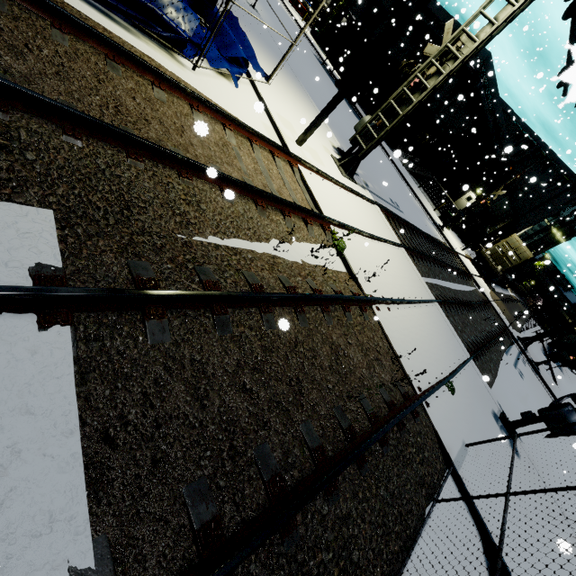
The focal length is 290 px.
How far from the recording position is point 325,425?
11.5 feet

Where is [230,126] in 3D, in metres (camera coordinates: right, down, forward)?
(-1.19, -3.35, 5.98)

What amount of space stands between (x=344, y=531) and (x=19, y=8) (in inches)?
279

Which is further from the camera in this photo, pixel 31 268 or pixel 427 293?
pixel 427 293

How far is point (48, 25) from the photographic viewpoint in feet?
12.4

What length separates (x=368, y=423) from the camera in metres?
4.09

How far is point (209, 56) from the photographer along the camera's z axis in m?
7.40

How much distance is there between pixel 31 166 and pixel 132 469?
2810 millimetres

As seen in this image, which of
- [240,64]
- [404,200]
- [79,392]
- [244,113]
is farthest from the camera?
[404,200]

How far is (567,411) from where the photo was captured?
23.6ft

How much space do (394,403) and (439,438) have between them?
1.45 m

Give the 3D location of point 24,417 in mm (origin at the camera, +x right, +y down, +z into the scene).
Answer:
(-1611, 790, 1763)

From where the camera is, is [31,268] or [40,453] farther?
[31,268]

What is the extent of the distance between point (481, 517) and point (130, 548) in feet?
20.4

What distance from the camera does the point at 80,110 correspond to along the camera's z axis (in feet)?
11.2

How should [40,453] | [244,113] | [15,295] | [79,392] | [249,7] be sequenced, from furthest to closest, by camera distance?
[249,7], [244,113], [79,392], [15,295], [40,453]

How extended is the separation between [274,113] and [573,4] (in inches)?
385

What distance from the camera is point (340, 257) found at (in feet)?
22.2

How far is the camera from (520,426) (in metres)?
8.16

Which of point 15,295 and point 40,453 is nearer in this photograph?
point 40,453

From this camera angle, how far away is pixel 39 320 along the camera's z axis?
6.63ft

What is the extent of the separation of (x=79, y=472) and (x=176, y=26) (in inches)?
297

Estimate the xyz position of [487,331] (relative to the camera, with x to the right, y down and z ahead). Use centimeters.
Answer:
(1059, 232, 1530)
